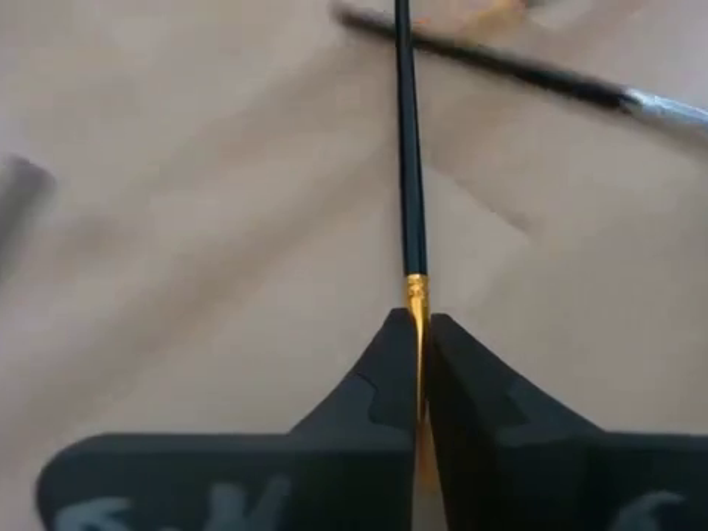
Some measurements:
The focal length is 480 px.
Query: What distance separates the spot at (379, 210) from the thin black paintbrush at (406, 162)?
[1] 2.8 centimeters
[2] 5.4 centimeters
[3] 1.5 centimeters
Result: 3
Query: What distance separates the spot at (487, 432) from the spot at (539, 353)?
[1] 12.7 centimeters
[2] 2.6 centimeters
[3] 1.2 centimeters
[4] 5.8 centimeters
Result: 4
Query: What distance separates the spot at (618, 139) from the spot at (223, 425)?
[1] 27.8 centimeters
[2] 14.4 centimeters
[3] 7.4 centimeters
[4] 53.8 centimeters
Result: 2
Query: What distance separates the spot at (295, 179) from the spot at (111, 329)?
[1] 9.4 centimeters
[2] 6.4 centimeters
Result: 2
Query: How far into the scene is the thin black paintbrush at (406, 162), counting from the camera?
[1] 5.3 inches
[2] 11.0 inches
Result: 1
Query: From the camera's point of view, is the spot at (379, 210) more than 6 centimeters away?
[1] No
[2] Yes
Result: 2
